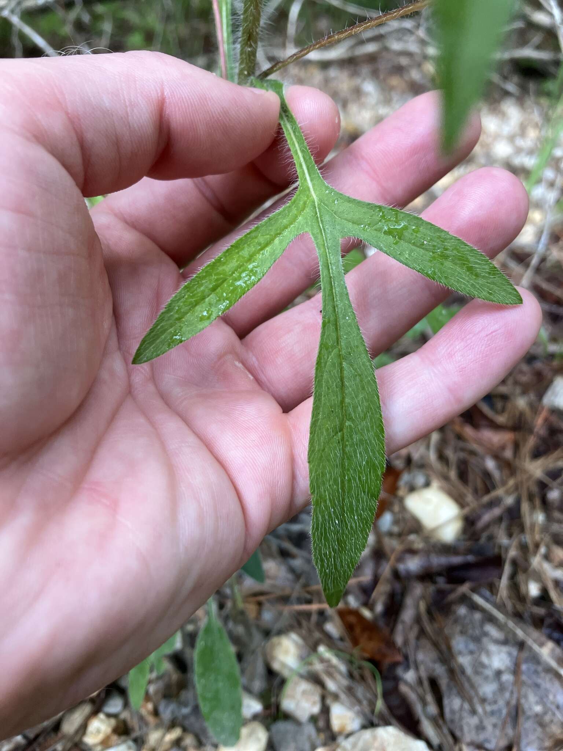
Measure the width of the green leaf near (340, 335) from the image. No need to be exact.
95 mm
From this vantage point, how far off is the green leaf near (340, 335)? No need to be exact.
183 mm
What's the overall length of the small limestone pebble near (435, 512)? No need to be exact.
23 mm
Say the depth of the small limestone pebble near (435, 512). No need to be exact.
261 mm
